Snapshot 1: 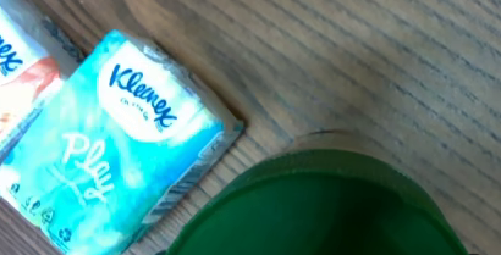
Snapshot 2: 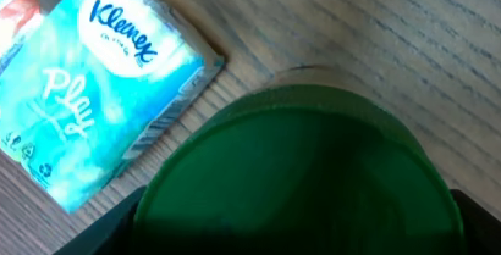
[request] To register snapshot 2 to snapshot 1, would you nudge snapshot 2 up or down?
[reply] down
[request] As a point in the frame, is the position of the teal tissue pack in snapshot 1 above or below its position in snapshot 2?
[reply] below
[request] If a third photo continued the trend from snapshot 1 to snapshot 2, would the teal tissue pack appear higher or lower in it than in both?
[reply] higher
